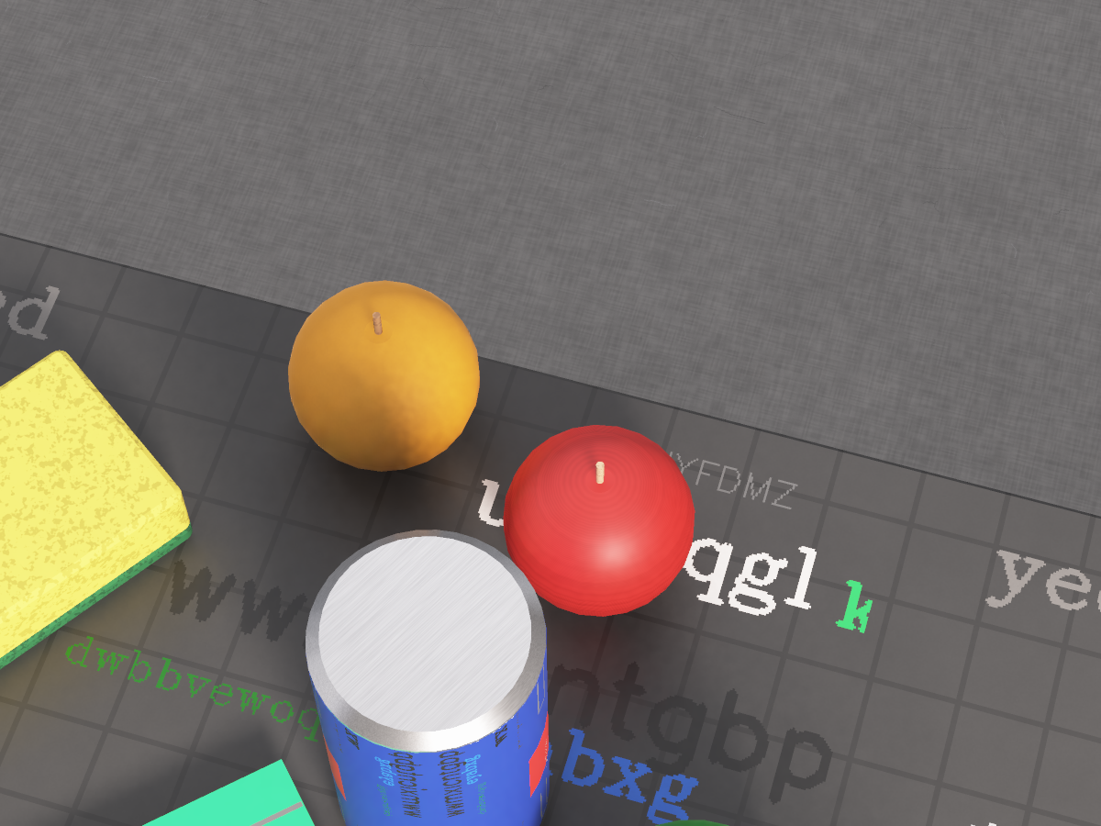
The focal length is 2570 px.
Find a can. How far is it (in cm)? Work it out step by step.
Pixel: (432, 684)
Edge pixels: (311, 681), (545, 676)
Size in the image = sqrt((545 - 311)^2 + (681 - 676)^2) = 234 px
Physical size: about 6.4 cm
Distance = focal length * physical size / size in the image = 2570 * 6.4 / 234 = 70.3 cm
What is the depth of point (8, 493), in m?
0.823
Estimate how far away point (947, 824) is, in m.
0.799
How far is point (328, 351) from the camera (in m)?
0.819
